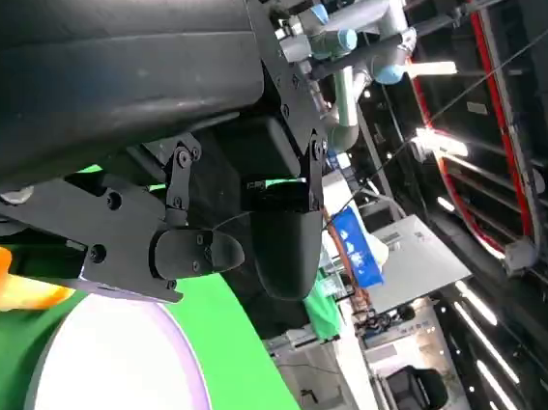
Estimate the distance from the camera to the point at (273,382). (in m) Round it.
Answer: The distance between the lens and the point at (273,382) is 0.62 metres.
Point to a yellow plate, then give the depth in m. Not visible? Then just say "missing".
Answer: missing
